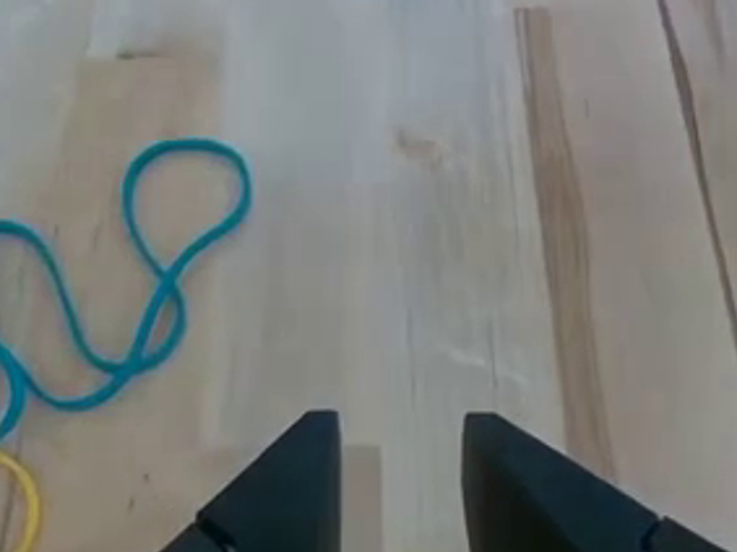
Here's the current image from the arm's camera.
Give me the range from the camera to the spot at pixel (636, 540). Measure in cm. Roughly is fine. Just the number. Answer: 7
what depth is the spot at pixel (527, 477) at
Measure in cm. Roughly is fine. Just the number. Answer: 9
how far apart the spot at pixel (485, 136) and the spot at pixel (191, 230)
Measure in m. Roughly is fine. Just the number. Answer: 0.09
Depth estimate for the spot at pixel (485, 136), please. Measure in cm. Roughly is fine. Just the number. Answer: 24
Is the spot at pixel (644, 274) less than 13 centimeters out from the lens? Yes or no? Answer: No
